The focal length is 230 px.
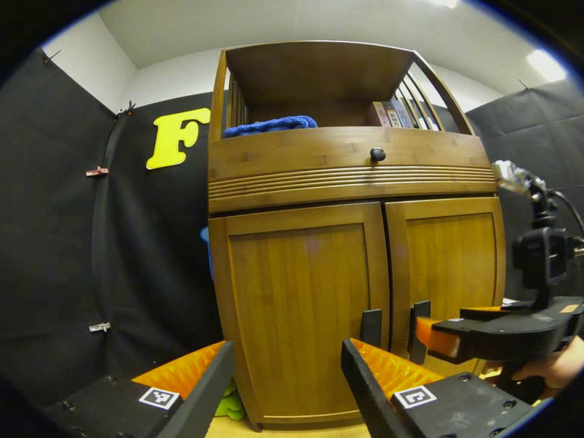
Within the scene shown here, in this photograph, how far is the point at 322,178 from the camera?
1.174ft

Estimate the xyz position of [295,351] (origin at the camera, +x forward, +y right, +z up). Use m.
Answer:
(0.325, 0.008, -0.251)

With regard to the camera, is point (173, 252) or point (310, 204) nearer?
point (310, 204)

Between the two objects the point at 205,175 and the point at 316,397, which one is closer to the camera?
the point at 316,397

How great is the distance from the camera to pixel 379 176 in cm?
35.2

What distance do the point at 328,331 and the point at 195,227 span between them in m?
0.623

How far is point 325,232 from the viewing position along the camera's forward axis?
350mm

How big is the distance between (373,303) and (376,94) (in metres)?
0.829

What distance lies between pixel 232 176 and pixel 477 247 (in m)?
0.464

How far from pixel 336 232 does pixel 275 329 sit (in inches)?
8.05

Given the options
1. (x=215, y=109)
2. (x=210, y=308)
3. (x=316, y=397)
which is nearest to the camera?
(x=316, y=397)

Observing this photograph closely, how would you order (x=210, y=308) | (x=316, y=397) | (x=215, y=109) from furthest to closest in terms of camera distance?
(x=210, y=308)
(x=215, y=109)
(x=316, y=397)

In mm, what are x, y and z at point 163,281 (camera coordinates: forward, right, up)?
(727, -480, -257)

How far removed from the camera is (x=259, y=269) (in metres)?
0.346

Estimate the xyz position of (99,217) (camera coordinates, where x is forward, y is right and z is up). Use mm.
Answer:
(680, -773, 30)

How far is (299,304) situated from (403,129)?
39.9 cm

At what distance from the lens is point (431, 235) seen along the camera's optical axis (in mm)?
337

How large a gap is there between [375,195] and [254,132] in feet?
0.888

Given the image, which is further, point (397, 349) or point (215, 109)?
point (215, 109)

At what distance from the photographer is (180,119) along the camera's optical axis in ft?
2.767

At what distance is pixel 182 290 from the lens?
2.404 feet

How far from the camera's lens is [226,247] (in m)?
0.347

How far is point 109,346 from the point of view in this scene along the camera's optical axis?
55.6cm
